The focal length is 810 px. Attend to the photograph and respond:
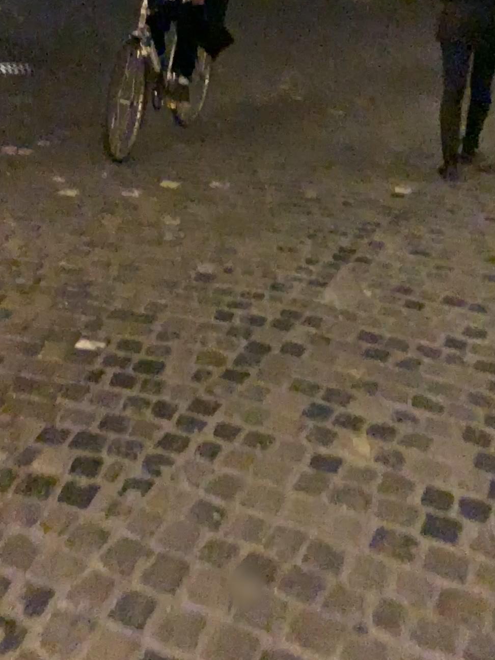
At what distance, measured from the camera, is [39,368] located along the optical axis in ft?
8.08

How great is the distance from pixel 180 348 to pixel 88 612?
3.65ft

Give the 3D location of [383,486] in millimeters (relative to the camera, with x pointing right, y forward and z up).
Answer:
(339, 2033, -390)

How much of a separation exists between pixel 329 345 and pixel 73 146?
9.17ft

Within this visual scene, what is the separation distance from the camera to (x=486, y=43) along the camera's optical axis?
4300mm

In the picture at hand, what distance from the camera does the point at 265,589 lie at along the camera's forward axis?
1696 millimetres

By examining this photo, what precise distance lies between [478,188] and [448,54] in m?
0.74

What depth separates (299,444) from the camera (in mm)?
2181

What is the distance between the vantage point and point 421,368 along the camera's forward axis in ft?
8.51

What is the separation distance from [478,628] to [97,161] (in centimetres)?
360

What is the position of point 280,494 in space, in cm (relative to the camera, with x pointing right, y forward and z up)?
(8, 199, -40)

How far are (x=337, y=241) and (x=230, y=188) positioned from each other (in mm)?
893

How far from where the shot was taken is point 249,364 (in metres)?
2.55

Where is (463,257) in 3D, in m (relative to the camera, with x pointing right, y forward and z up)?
(0.94, 3.50, 0.32)

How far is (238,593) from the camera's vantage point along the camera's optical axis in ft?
5.52

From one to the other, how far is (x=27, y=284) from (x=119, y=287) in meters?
0.34

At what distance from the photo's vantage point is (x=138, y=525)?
6.12 feet

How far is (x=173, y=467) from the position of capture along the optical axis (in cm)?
206
